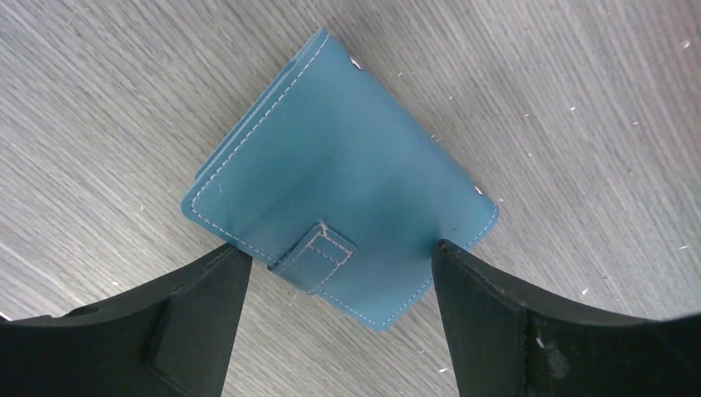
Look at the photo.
distance from camera to the card holder @ 343,177 (mm): 126
L/R offset to the card holder @ 343,177 (mm; use signs: + is right): 2
